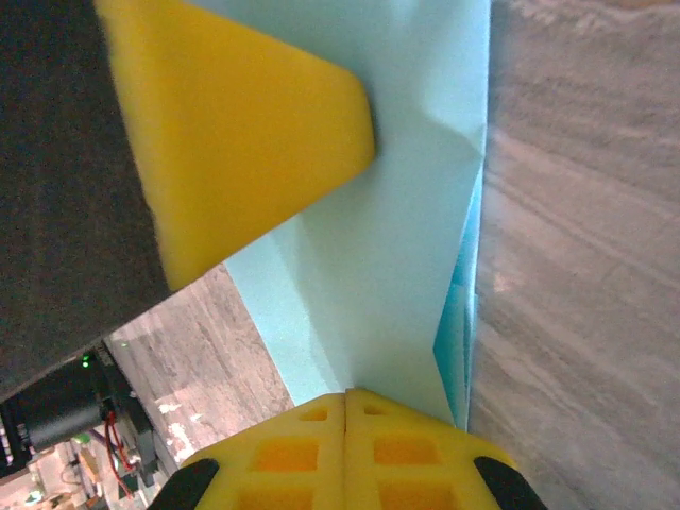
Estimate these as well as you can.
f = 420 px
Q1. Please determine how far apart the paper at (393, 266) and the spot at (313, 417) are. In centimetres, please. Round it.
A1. 3cm.

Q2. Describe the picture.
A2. A gripper with yellow fingers is over a piece of folded light blue paper on a grey streaked surface, with a yellow wedge-shaped object and a dark panel at the upper left.

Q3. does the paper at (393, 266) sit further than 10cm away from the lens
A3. No.

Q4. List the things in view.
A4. Folded light blue paper, a yellow wedge-shaped object beside a dark panel, yellow gripper fingers, a grey streaked surface, and some black equipment with red wires.

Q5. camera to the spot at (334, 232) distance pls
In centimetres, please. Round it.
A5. 8cm.

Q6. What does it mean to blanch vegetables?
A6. Boil briefly, then cool in ice water.

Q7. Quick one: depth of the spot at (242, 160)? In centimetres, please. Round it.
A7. 5cm.

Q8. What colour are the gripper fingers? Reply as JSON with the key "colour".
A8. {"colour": "yellow"}

